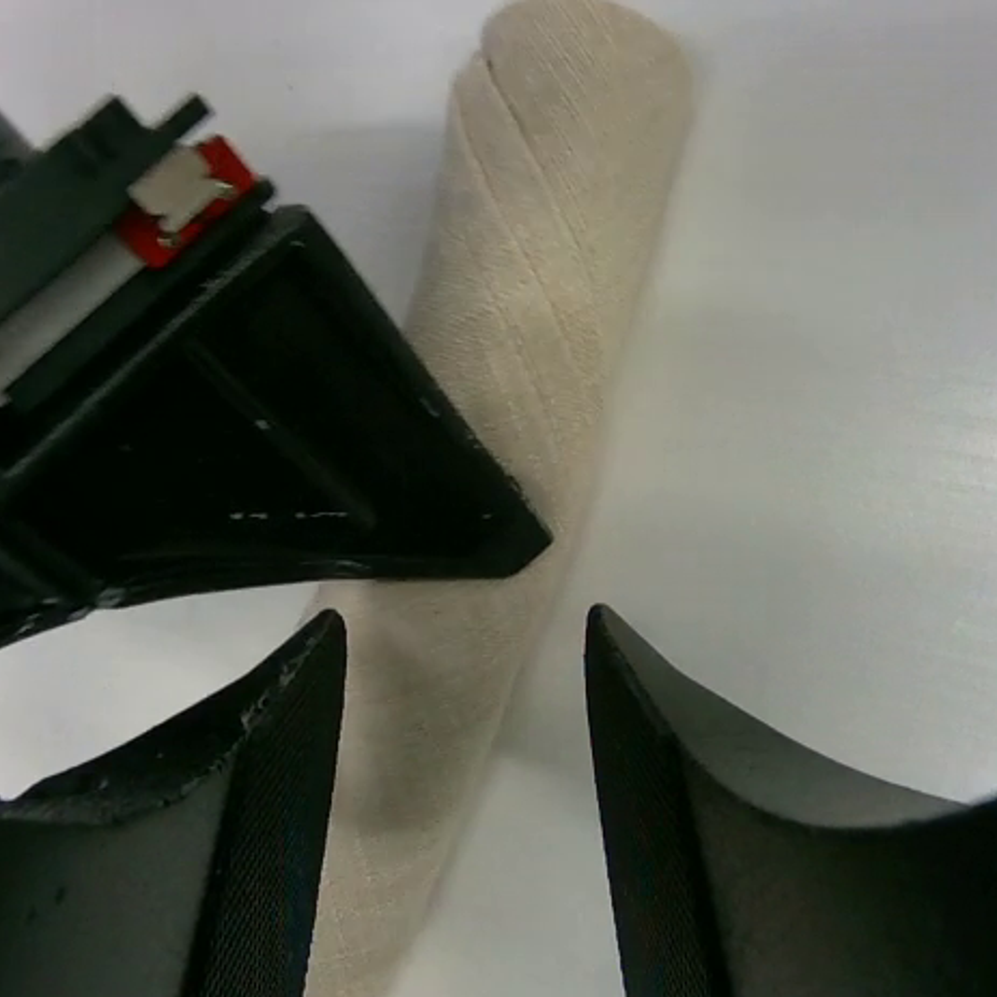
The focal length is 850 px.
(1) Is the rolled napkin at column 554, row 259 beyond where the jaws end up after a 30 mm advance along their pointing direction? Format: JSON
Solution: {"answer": true}
